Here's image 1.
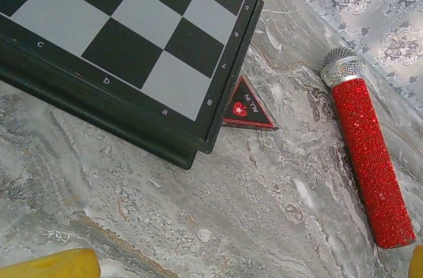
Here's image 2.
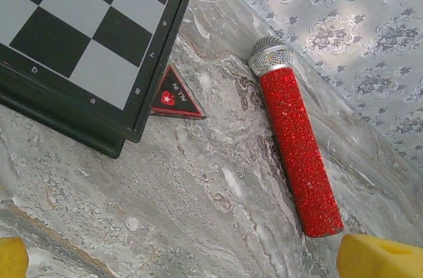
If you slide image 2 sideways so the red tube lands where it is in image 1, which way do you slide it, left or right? right
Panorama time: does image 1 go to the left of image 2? yes
